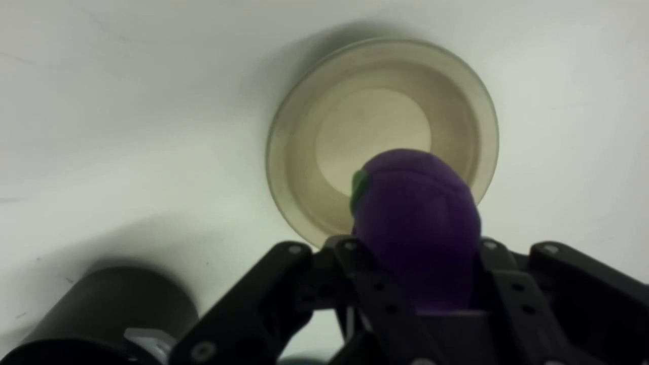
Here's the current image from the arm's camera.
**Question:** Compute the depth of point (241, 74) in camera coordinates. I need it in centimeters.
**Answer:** 25.6 centimeters

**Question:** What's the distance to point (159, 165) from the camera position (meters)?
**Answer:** 0.276 meters

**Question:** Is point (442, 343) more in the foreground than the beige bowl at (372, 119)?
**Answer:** yes

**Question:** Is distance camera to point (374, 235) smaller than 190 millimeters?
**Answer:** yes

